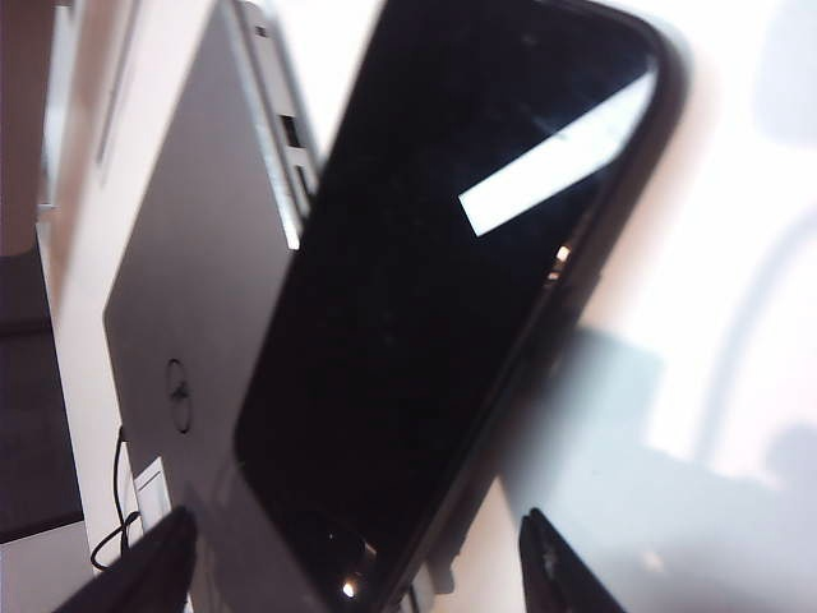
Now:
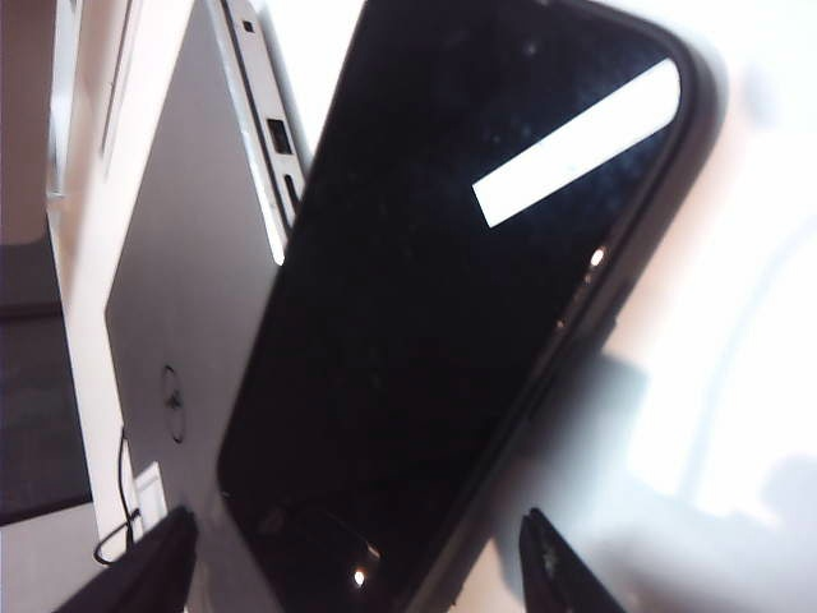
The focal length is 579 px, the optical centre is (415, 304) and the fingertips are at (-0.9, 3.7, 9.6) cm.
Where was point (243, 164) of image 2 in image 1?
[257, 157]
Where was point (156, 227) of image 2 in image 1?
[163, 226]
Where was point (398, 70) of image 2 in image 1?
[411, 63]
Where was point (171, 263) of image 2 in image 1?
[180, 259]
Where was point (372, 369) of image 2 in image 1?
[386, 329]
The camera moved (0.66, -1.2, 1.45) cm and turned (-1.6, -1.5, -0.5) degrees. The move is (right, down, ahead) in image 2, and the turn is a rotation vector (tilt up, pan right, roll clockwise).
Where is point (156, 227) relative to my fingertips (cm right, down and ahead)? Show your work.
Match in image 1: (163, 226)
Lens distortion: small
Corrected for the turn = (163, 226) rotated by (1.6, 1.5, 0.5) degrees = (181, 208)
Parallax in x = 181 − 156 = 25 px
Pixels from centre = 181 − 415 = -234 px
Depth = (focal length × move right − pixels from centre × move ahead) / parallax = (579 × 0.66 − (-234) × 1.45) / 25 = (382.14 − (-339.3)) / 25 = 721.44 / 25 = 28.9 cm
Right of the camera = (x − centre x) × depth / focal length = (156 − 415) × 28.9 / 579 = -12.9 cm
Down from the camera = (y − centre y) × depth / focal length = (227 − 304) × 28.9 / 579 = -3.8 cm
Offset = (right, down, depth) − fingertips = (-12.9, -3.8, 28.9) − (-0.9, 3.7, 9.6) = (-12.0, -7.5, 19.3) cm
Between the fingers? no
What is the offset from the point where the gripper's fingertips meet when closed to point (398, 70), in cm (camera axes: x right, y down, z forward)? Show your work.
Match in image 1: (411, 63)
Lens distortion: small
Corrected for the turn = (411, 63) rotated by (1.6, 1.5, 0.5) degrees = (428, 44)
Parallax in x = 428 − 398 = 30 px
Pixels from centre = 428 − 415 = 13 px
Depth = (focal length × move right − pixels from centre × move ahead) / parallax = (579 × 0.66 − 13 × 1.45) / 30 = (382.14 − 18.85) / 30 = 363.29 / 30 = 12.1 cm
Right of the camera = (x − centre x) × depth / focal length = (398 − 415) × 12.1 / 579 = -0.4 cm
Down from the camera = (y − centre y) × depth / focal length = (70 − 304) × 12.1 / 579 = -4.9 cm
Offset = (right, down, depth) − fingertips = (-0.4, -4.9, 12.1) − (-0.9, 3.7, 9.6) = (0.5, -8.6, 2.5) cm
Between the fingers? no
